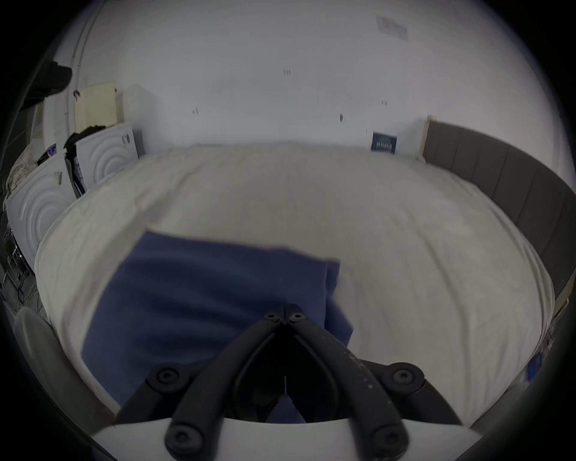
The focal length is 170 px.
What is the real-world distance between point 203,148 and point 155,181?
51.5cm

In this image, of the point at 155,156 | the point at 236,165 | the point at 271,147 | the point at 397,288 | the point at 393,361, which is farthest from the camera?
the point at 155,156

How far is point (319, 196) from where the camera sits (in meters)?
0.320

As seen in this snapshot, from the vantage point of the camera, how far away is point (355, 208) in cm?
29.2

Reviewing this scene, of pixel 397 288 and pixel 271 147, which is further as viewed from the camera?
pixel 271 147

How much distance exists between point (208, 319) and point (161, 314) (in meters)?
0.053

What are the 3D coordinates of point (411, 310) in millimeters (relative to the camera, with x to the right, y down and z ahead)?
(134, 86, 141)

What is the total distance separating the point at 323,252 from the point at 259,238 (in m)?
0.086

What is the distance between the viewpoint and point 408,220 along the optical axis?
0.269 meters

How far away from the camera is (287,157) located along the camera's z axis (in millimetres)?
552

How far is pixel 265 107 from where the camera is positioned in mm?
872

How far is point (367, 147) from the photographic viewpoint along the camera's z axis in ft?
3.142

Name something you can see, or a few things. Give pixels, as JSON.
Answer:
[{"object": "shirt", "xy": [192, 290]}]

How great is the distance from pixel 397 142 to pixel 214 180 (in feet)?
3.793

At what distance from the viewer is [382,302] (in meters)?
0.154

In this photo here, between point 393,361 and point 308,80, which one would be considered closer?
point 393,361

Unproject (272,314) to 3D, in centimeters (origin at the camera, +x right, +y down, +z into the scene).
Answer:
(-0.9, 4.9, 9.2)

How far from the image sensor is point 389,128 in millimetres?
851
